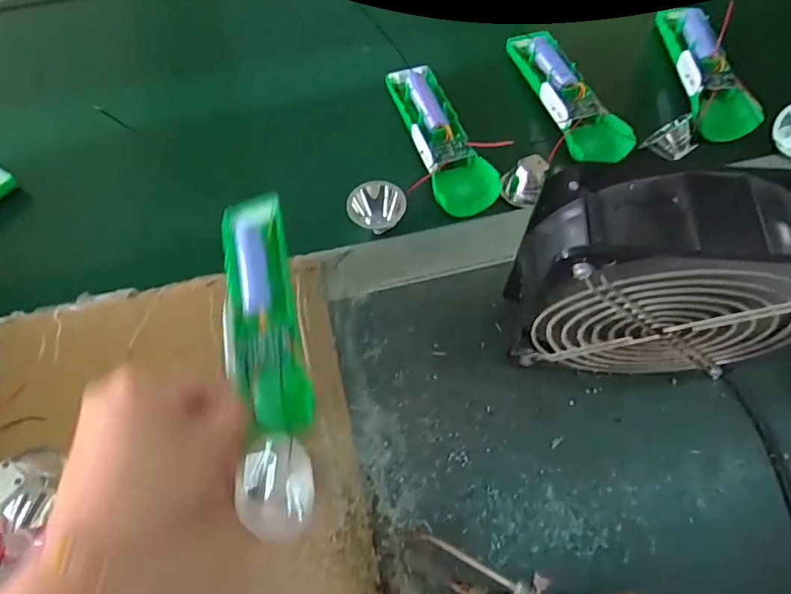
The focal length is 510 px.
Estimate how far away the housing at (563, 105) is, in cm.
43.7
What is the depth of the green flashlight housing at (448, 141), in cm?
42.7
